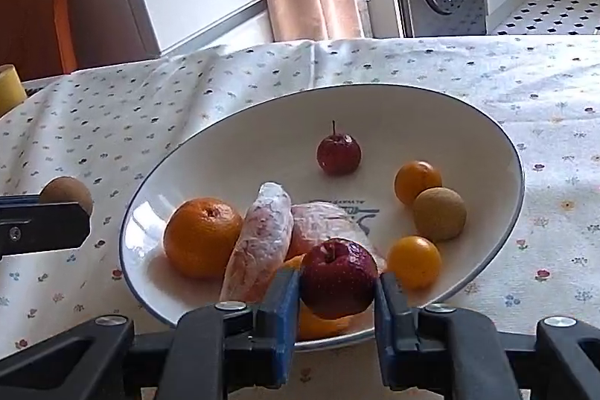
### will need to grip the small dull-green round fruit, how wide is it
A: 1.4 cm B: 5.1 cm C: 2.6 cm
C

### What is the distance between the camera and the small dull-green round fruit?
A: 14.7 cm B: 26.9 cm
B

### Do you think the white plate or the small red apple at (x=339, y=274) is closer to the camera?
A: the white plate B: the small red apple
B

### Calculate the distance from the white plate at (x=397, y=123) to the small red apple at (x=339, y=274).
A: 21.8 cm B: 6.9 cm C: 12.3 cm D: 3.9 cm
A

